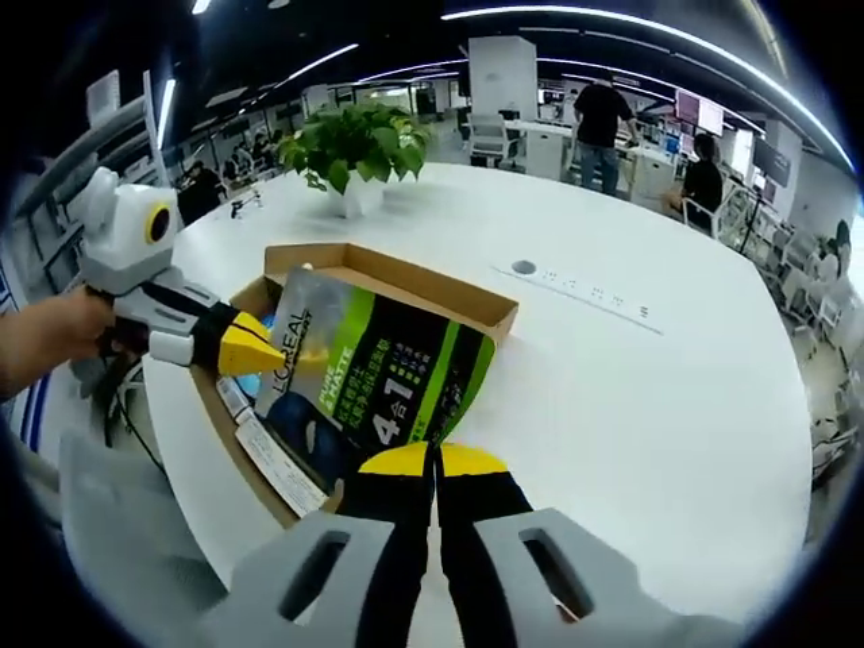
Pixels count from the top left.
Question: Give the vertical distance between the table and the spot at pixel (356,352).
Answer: Approx. 14.4cm.

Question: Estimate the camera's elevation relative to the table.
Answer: Approx. 26.0cm.

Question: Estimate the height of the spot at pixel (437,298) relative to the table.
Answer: Approx. 2.1cm.

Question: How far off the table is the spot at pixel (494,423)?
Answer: Approx. 0.0cm.

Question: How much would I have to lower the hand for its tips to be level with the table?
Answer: Approx. 13.2cm.

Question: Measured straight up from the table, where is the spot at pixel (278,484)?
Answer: Approx. 6.6cm.

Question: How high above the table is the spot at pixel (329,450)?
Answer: Approx. 10.7cm.

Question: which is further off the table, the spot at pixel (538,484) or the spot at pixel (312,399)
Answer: The spot at pixel (312,399).

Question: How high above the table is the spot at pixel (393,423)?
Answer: Approx. 13.0cm.

